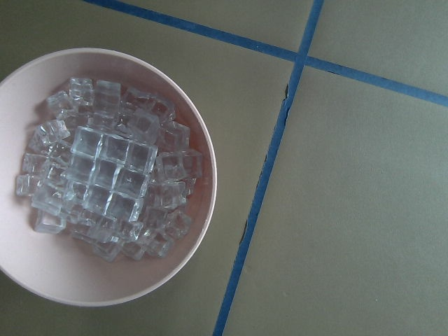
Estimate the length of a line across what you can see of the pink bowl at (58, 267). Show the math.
Actual size ≈ 20.0 cm
Edges: (108, 50), (108, 304)
Size in pixels = 304 - 50 = 254 px
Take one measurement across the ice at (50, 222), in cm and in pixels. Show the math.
Actual size ≈ 1.8 cm
Edges: (48, 233), (52, 215)
Size in pixels = sqrt((52 - 48)^2 + (233 - 215)^2) = 18 px
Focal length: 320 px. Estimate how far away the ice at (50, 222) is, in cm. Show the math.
Depth = focal length * actual size / size in pixels = 320 * 1.8 / 18 = 32.0 cm
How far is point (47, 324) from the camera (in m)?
0.352
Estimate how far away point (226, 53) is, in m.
0.339
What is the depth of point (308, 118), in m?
0.339
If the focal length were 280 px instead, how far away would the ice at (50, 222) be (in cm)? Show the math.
Depth = focal length * actual size / size in pixels = 280 * 1.8 / 18 = 28.0 cm
